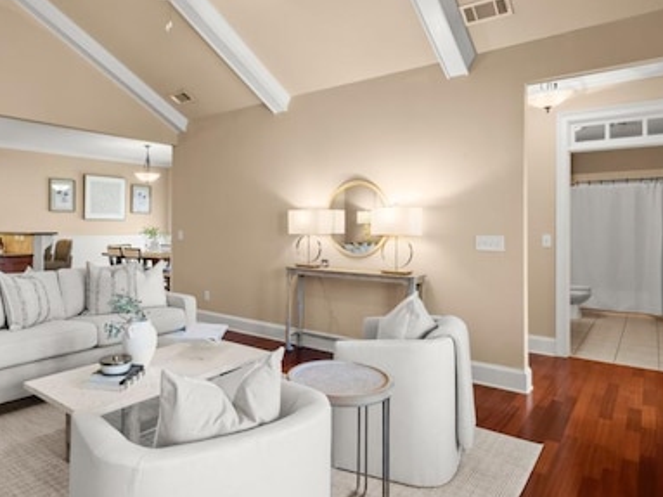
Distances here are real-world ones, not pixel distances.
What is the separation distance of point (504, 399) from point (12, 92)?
16.9ft

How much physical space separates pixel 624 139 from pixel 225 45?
3.84 metres

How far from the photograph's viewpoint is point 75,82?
4829 mm

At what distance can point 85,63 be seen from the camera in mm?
4888

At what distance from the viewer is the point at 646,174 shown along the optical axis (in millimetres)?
6726

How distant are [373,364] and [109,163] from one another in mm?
7832

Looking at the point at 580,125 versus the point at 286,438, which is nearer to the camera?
the point at 286,438

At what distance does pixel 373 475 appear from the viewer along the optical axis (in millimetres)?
2526

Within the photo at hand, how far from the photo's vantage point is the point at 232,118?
5571 mm

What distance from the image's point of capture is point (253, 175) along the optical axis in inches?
214

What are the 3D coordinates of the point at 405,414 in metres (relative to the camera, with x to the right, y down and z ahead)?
(0.35, 0.82, 2.44)

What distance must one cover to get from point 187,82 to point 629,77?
4347 millimetres

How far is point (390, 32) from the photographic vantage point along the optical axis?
3881 mm

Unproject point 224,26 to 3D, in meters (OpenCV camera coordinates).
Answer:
(-1.01, -2.06, 4.25)

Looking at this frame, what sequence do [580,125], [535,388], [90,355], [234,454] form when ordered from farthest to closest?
[580,125] → [535,388] → [90,355] → [234,454]

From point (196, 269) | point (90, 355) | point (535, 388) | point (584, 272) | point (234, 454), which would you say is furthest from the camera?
point (584, 272)

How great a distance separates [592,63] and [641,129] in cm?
153

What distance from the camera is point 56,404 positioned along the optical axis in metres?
2.14

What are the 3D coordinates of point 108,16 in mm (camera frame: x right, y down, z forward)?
(-2172, -2247, 4315)

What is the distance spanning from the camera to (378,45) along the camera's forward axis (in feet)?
13.3

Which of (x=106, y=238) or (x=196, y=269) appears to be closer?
(x=196, y=269)

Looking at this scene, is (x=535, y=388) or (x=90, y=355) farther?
(x=535, y=388)

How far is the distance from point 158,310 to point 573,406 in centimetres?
333
